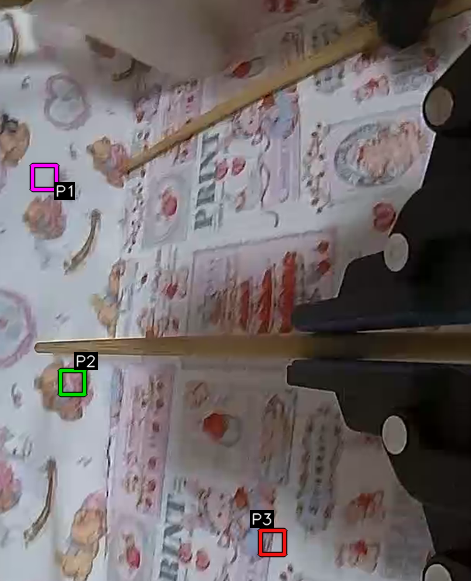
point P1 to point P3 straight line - 0.200m
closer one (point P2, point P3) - point P3
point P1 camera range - 0.225m
